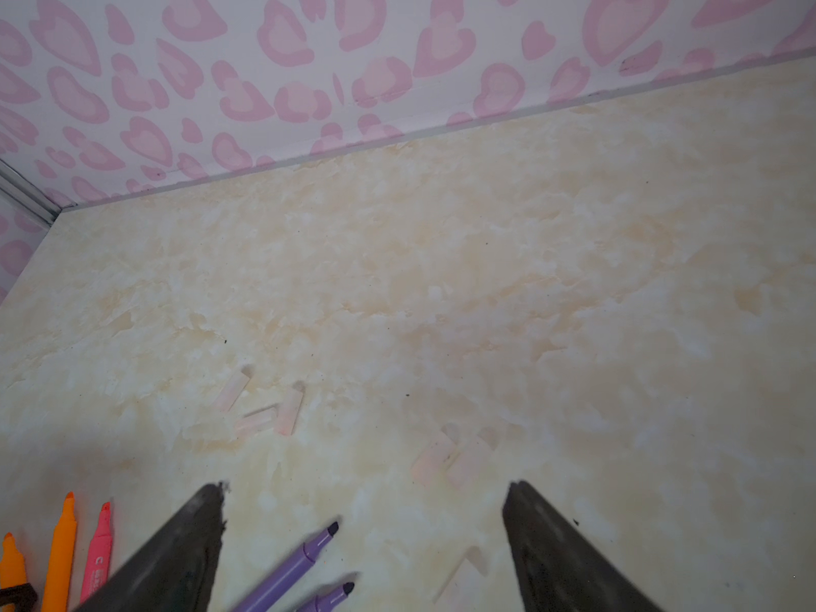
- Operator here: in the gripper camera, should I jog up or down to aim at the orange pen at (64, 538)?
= down
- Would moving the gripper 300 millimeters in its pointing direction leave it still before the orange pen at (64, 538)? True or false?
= false
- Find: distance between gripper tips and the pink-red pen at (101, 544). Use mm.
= 315
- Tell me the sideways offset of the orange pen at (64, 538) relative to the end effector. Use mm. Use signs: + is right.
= -255
